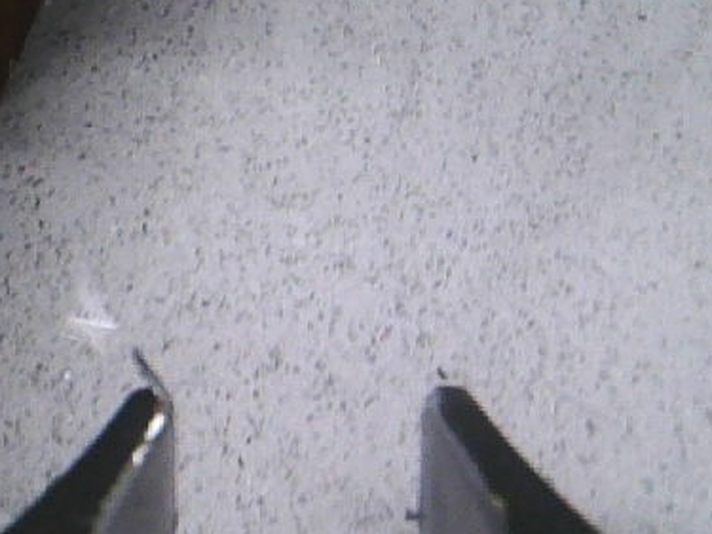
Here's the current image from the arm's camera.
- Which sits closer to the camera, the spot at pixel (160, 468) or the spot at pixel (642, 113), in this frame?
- The spot at pixel (160, 468).
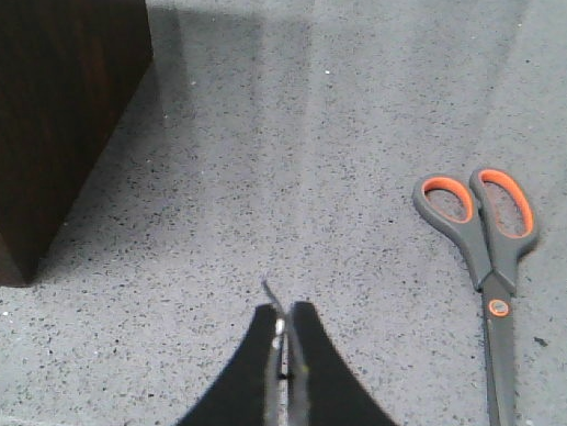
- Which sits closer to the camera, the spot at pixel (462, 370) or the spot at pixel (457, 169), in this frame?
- The spot at pixel (462, 370).
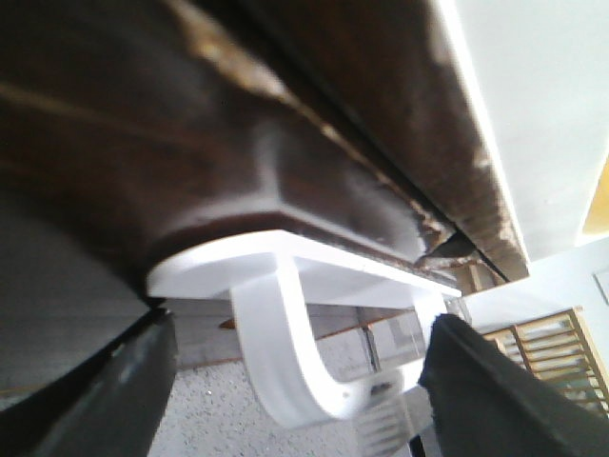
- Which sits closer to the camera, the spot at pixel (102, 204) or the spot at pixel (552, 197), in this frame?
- The spot at pixel (102, 204).
